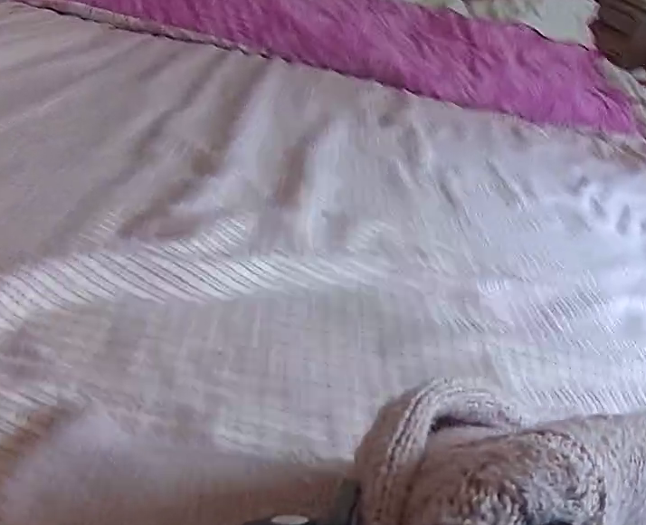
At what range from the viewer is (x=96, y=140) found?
690mm

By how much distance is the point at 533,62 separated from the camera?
5.535 ft

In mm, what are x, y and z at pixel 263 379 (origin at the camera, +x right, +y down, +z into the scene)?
(-34, 66, 378)

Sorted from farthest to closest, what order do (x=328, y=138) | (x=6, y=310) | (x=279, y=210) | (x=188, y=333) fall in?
(x=328, y=138) → (x=279, y=210) → (x=188, y=333) → (x=6, y=310)

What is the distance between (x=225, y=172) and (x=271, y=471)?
413 millimetres

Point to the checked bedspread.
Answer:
(119, 276)

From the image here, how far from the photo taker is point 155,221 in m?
0.522

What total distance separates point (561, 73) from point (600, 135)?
7.78 inches

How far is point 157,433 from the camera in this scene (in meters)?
0.313

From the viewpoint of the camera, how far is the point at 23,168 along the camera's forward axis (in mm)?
570

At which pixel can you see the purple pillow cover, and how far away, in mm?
(300,14), 1436 mm

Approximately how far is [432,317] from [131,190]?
11.23 inches

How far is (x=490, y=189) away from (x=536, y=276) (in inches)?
11.86

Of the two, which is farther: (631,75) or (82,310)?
(631,75)

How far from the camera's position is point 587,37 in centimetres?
190.4

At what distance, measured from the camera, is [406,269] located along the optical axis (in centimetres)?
55.5

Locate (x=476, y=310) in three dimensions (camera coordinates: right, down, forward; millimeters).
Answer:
(124, 38, 536)

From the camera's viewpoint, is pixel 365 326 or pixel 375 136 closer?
pixel 365 326

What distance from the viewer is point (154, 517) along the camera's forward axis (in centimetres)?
25.1

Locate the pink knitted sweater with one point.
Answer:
[481, 484]
